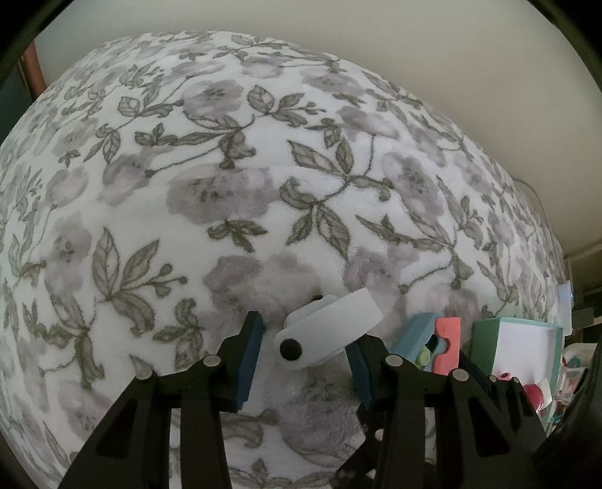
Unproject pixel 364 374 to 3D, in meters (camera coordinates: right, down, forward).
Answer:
(0.024, 0.043, 0.076)

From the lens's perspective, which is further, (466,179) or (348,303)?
(466,179)

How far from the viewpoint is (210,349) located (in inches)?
4.61

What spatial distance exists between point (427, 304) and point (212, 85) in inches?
11.17

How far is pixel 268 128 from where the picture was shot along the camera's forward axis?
16.8cm

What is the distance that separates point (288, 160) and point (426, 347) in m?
0.17

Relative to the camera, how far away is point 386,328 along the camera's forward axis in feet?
0.47

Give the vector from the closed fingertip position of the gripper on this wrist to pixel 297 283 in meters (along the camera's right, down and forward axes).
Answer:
(-0.001, -0.020, 0.007)

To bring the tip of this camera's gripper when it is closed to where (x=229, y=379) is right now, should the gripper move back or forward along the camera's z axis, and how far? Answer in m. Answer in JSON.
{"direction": "back", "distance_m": 0.063}

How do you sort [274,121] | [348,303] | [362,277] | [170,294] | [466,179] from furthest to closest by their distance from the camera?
[466,179]
[274,121]
[362,277]
[170,294]
[348,303]

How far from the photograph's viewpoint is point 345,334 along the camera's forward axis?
0.09 m

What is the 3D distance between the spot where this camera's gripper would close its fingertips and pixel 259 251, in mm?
47

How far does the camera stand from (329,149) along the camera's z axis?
6.82 inches

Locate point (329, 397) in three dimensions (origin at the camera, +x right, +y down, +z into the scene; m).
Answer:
(0.018, 0.085, 0.123)

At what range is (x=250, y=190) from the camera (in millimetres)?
149

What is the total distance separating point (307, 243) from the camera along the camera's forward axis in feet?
0.48

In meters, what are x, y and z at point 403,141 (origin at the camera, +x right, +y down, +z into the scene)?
(0.107, -0.121, 0.200)

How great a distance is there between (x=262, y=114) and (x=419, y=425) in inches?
8.85

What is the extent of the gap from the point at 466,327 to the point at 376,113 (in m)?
0.23

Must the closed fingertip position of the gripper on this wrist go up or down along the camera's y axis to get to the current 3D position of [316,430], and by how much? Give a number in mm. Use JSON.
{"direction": "down", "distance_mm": 72}

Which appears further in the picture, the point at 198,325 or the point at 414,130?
the point at 414,130

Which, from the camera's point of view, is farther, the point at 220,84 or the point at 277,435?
the point at 220,84

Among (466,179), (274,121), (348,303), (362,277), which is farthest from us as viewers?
(466,179)

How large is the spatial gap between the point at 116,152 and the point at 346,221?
0.20 m

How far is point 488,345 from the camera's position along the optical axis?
13.3 cm

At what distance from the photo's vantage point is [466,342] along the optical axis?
0.505 feet
